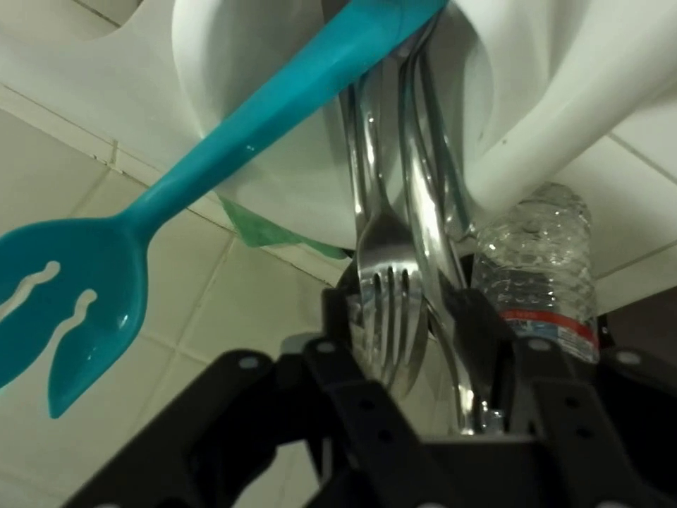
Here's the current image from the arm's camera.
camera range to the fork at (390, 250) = 19.3 cm
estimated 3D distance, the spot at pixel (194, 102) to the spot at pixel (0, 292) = 9.8 cm
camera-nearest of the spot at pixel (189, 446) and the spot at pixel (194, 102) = The spot at pixel (189, 446)
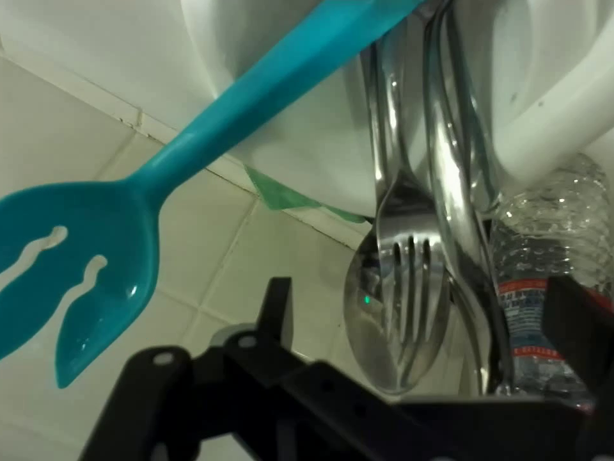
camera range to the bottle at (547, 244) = 23.4 cm
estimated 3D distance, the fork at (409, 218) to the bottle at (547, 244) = 11.2 cm
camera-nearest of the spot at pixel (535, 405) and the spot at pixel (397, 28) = The spot at pixel (535, 405)
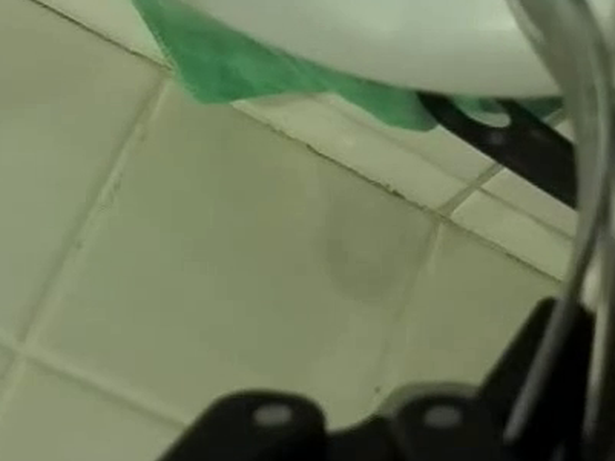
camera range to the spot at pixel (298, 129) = 40.2 cm
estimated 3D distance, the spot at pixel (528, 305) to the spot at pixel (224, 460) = 31.9 cm
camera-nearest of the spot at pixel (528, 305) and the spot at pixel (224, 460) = The spot at pixel (224, 460)
